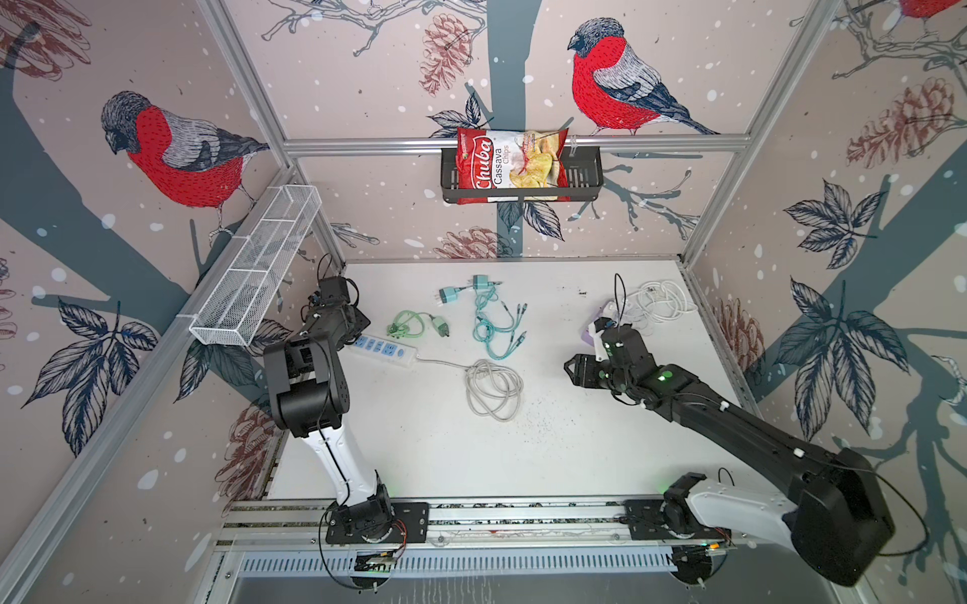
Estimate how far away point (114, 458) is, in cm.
50.4
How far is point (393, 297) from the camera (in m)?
1.16
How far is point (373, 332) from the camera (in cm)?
106.2
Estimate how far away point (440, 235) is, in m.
1.23
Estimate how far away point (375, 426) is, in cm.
88.3
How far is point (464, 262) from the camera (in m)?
1.29
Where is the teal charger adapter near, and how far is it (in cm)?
(447, 295), 111.8 cm
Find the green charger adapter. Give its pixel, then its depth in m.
(441, 327), 1.025 m
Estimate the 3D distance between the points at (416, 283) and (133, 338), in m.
0.69
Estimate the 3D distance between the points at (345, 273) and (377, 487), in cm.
76.6
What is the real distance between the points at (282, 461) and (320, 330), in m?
0.46
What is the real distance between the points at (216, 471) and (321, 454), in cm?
35.8
